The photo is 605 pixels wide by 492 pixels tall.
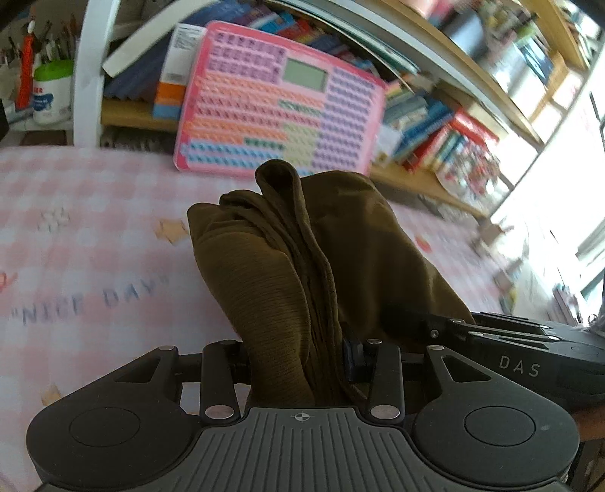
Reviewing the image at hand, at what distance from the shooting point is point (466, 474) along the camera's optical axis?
35 mm

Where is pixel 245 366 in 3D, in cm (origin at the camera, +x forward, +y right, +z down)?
(9.8, -2.1, 3.9)

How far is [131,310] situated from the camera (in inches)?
7.69

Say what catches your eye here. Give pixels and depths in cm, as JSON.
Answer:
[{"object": "olive-brown garment", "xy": [287, 273], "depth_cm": 11.6}, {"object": "pink keyboard toy", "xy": [276, 102], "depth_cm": 34.3}, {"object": "pink checked sheet", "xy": [95, 235], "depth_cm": 22.0}]

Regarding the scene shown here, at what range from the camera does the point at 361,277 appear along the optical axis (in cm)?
16.6

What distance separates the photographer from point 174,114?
0.328 metres

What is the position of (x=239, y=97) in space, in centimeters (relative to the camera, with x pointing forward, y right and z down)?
(31.8, -8.3, -21.4)

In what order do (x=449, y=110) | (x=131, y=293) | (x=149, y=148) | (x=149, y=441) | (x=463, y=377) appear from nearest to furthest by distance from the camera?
(x=149, y=441)
(x=463, y=377)
(x=131, y=293)
(x=149, y=148)
(x=449, y=110)

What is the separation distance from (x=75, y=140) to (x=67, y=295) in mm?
258

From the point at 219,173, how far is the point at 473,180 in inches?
23.55

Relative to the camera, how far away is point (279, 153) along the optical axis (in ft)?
1.242

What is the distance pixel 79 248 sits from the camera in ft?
0.667

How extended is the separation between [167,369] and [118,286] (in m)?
0.170

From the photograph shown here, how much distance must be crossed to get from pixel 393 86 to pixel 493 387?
52.4cm

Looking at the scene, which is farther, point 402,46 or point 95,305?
point 402,46

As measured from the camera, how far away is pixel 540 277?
476mm

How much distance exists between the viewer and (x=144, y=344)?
18.3 centimetres

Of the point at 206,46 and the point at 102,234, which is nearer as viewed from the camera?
the point at 102,234
